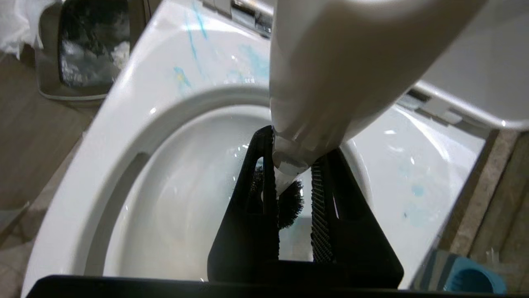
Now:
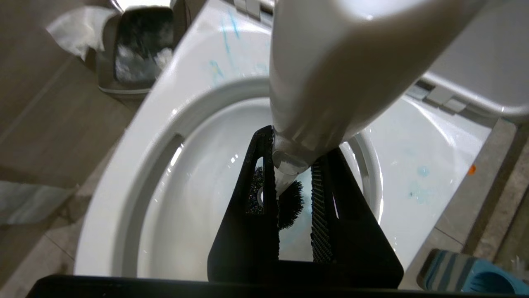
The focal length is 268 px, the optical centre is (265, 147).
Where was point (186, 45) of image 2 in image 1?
[144, 47]
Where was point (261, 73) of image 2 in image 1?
[235, 81]
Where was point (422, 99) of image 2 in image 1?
[415, 109]
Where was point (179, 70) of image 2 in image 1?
[137, 78]
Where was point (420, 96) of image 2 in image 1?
[413, 106]
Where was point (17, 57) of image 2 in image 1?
out of view
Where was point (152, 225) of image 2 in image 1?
[116, 258]
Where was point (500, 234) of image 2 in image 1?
[474, 226]
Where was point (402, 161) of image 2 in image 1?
[396, 179]
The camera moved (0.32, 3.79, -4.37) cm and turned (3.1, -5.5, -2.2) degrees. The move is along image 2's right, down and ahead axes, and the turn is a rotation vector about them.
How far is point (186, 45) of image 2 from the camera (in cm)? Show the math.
In image 1: (144, 47)
Lens distortion: small
Corrected for the turn = (144, 47) rotated by (-3.1, 5.5, 2.2) degrees = (179, 63)
Parallax in y = 63 - 45 = 18 px
Pixels from centre = 63 - 147 = -84 px
Depth = (focal length * move down - pixels from centre * move ahead) / parallax = (268 * 3.79 - (-84) * (-4.37)) / 18 = (1015.72 - 367.08) / 18 = 648.64 / 18 = 36.0 cm
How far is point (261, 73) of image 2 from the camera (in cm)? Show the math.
In image 1: (235, 81)
Lens distortion: small
Corrected for the turn = (235, 81) rotated by (-3.1, 5.5, 2.2) degrees = (263, 96)
Parallax in y = 96 - 73 = 23 px
Pixels from centre = 96 - 147 = -51 px
Depth = (focal length * move down - pixels from centre * move ahead) / parallax = (268 * 3.79 - (-51) * (-4.37)) / 23 = (1015.72 - 222.87) / 23 = 792.85 / 23 = 34.5 cm
